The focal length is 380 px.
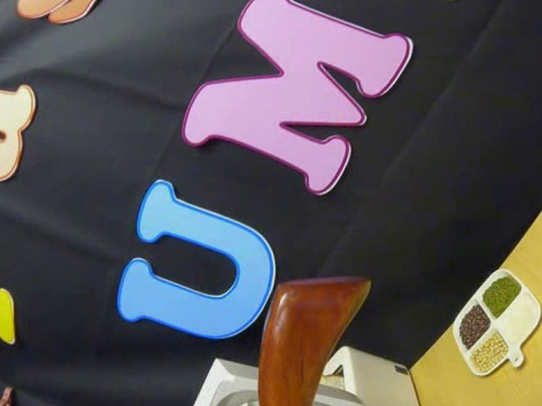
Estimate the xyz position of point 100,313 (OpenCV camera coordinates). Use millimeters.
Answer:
(-366, 244, 687)

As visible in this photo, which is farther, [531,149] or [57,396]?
[57,396]

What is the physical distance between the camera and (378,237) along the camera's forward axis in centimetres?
67.2

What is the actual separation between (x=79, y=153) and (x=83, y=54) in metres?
0.25

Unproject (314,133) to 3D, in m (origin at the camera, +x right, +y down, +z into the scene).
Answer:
(0.074, -0.144, 0.650)

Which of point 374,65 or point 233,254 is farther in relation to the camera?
point 233,254

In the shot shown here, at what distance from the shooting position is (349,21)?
58.9cm

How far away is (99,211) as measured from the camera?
0.70 meters

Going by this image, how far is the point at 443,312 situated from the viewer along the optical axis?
681mm

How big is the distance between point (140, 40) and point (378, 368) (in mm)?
861

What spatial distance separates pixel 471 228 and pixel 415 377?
364 millimetres

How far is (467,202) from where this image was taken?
2.084ft

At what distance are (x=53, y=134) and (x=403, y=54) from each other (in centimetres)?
70.7

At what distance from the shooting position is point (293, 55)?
616mm

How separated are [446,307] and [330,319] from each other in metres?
0.71

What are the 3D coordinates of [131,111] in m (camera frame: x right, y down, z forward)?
(-0.269, -0.217, 0.673)

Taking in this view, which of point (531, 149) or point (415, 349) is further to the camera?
point (415, 349)

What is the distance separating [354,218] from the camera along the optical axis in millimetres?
672

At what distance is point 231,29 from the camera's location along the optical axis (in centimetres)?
61.8

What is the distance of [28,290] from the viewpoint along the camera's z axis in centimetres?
68.9

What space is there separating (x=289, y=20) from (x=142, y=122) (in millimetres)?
346
